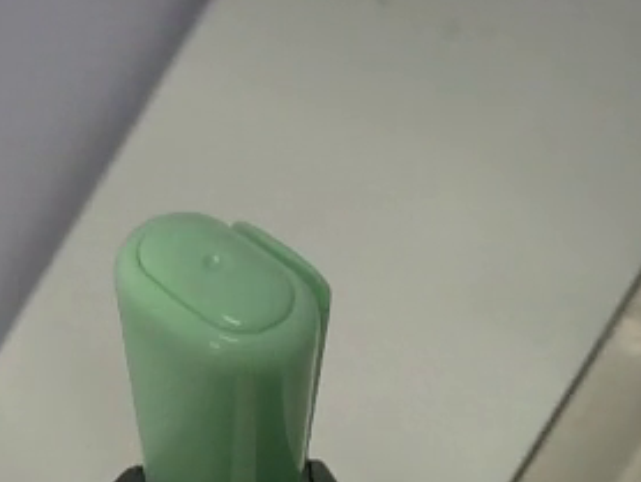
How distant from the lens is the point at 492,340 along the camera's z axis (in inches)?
14.03

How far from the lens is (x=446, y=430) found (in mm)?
351

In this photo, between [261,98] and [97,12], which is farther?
[97,12]

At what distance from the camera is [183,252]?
0.105m

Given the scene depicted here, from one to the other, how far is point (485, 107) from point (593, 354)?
16.1 centimetres

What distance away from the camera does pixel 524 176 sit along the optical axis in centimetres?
38.0

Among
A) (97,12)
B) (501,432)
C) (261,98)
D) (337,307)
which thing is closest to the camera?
(501,432)

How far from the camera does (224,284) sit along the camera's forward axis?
0.336 feet

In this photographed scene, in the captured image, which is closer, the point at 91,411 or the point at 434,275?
the point at 434,275

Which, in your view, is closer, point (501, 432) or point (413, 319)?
point (501, 432)

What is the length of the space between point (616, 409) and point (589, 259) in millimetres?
74

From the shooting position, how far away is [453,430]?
350 millimetres

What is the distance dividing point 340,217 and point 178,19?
22.7 cm

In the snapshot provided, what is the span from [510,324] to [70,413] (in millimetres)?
257

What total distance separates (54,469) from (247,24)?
0.886 ft

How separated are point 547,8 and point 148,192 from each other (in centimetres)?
23.6

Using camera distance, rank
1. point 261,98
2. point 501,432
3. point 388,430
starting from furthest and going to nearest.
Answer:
point 261,98
point 388,430
point 501,432

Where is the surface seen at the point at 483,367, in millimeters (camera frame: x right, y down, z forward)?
(63, 49, 354)

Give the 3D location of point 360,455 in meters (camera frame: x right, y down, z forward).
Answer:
(0.017, 0.088, 0.369)

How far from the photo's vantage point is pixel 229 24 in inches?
21.29

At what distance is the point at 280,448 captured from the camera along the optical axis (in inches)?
4.41

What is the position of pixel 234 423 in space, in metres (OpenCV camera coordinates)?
(-0.010, 0.021, 0.105)

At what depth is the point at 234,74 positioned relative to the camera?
0.519m
